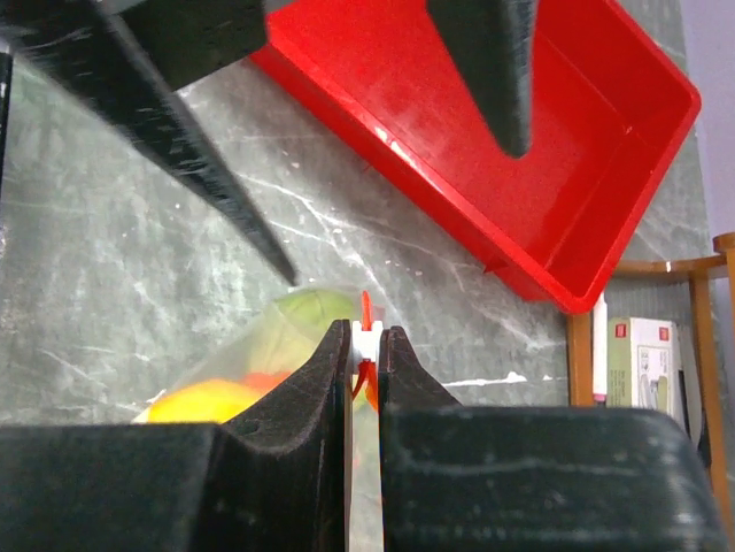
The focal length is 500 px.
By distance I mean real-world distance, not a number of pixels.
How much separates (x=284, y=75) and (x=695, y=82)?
0.524 metres

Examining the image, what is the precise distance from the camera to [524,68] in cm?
15.6

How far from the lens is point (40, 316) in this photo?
0.362m

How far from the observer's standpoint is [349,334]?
5.39 inches

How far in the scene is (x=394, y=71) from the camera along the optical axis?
471 mm

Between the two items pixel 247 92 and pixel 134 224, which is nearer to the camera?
pixel 134 224

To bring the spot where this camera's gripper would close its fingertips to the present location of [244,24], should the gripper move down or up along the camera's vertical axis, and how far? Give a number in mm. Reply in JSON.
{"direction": "up", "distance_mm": 98}

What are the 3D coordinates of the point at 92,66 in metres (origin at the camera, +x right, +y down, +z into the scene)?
(-0.058, -0.044, 0.106)

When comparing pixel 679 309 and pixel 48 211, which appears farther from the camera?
pixel 679 309

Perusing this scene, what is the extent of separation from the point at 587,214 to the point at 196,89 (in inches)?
15.30

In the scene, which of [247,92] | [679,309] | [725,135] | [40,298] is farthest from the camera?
[725,135]

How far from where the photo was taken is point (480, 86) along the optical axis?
175 mm

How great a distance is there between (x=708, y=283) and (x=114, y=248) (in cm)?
58.3

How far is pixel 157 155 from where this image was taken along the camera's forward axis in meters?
0.127

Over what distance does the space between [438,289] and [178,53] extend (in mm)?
335

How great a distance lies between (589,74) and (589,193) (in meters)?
0.134

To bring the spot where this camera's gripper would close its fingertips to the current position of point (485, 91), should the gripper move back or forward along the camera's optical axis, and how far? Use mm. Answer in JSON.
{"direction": "forward", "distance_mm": 25}

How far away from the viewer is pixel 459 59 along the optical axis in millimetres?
179

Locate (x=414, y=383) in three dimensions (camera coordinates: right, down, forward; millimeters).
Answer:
(9, 21, 96)

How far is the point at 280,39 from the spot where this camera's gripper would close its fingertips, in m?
0.292

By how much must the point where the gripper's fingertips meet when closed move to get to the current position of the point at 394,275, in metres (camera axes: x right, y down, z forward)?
(0.023, -0.018, 0.296)

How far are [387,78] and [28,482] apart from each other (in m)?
0.480

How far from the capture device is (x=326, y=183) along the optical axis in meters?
0.439

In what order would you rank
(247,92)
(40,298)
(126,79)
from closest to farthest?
1. (126,79)
2. (40,298)
3. (247,92)

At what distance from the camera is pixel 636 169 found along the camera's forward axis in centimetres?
48.0

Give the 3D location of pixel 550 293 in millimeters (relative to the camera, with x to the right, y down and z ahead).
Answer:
(149, 15, 399)

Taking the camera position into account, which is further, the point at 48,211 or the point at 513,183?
the point at 513,183
